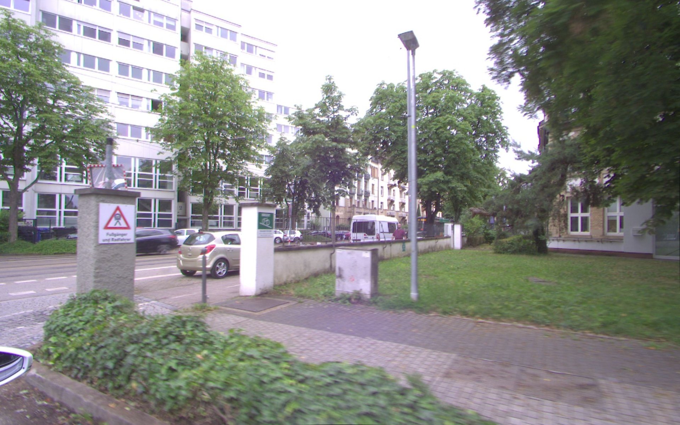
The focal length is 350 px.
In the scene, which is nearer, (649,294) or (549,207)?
(649,294)

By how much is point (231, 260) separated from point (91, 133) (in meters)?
15.2

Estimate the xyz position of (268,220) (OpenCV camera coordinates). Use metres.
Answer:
(-1.54, 0.03, 7.47)

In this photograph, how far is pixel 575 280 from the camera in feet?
31.1

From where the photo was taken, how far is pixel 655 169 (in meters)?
7.75

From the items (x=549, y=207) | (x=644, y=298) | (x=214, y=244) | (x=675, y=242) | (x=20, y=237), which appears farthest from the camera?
(x=20, y=237)

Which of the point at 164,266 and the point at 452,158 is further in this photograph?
the point at 452,158

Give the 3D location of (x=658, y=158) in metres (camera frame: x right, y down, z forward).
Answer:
(6.78, -1.24, 7.41)

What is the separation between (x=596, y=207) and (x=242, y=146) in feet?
85.7

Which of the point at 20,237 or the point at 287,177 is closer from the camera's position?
the point at 20,237

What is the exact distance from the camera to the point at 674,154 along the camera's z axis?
7.05 m

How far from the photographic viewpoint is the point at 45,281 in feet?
32.5

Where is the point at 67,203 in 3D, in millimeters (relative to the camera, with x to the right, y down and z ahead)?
(-24101, -1332, 30693)

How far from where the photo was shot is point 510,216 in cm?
1723

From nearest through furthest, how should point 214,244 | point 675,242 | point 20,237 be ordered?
point 214,244
point 675,242
point 20,237

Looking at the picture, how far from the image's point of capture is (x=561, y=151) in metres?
15.1

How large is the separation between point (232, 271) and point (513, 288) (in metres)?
9.32

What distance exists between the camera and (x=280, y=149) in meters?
37.8

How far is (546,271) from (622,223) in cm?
1233

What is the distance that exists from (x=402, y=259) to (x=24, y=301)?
36.0ft

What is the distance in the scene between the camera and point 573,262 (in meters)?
13.9

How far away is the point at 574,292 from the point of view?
7072 mm

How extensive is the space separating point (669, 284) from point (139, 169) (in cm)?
3789
